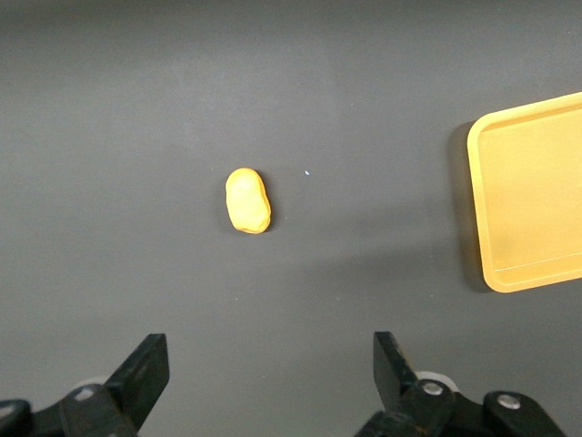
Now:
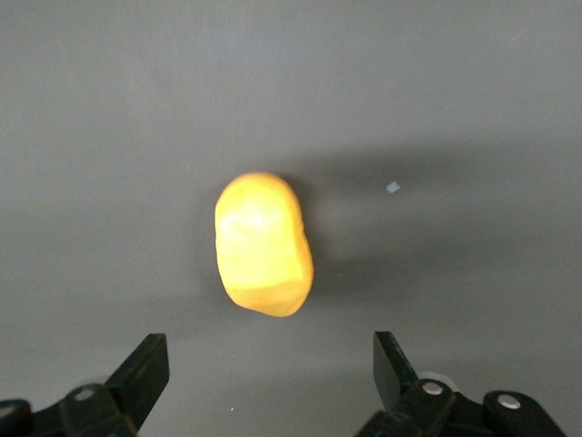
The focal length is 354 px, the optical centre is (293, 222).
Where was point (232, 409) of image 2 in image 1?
[236, 297]
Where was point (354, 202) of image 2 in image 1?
[290, 181]
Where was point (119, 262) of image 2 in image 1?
[179, 217]
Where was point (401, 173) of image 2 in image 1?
[312, 164]
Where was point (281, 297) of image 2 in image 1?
[256, 220]
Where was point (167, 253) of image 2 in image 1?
[203, 211]
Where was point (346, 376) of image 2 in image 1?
[295, 274]
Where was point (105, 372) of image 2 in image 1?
[169, 279]
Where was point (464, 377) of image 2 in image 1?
[355, 271]
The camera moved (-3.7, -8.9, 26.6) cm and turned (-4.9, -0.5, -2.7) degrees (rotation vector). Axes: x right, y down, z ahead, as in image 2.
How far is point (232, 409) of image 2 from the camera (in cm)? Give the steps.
Same point in image 1: (236, 297)
Lens distortion: small
Corrected for the turn = (236, 297) rotated by (4.9, 0.5, 2.7) degrees = (237, 263)
Shift in y = 263 − 409 = -146 px
Pixels from centre = 263 − 222 = 41 px
Depth = (focal length × move down − pixels from centre × move ahead) / shift = (354 × (-8.9) − 41 × 26.6) / (-146) = (-3150.6 − 1090.6) / (-146) = -4241.2 / (-146) = 29.0 cm
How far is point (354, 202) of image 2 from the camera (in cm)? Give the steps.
Same point in image 1: (290, 181)
Lens distortion: small
Corrected for the turn = (290, 181) rotated by (4.9, 0.5, 2.7) degrees = (296, 150)
Shift in x = 296 − 354 = -58 px
Pixels from centre = 296 − 293 = 3 px
Depth = (focal length × move right − pixels from centre × move ahead) / shift = (354 × (-3.7) − 3 × 26.6) / (-58) = (-1309.8 − 79.8) / (-58) = -1389.6 / (-58) = 24.0 cm
